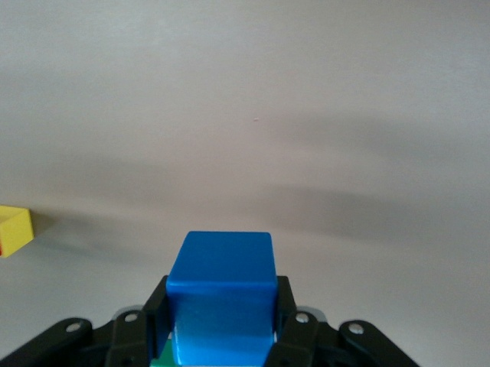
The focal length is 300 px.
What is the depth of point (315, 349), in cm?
10.3
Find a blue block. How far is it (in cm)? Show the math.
Position in the image: (223, 294)
Endpoints: (168, 299), (276, 299)
Apparent span = 276 − 168 = 108 px
True span ≈ 4.7 cm
Depth = focal length × true span / apparent span = 300 × 4.7 / 108 = 13.1 cm
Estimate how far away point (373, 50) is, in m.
0.306
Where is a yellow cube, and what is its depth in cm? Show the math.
Position in the image: (14, 230)
Endpoints: (17, 207), (17, 250)
Apparent span = 250 − 207 = 43 px
True span ≈ 5.7 cm
Depth = focal length × true span / apparent span = 300 × 5.7 / 43 = 39.8 cm
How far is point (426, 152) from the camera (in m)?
0.340
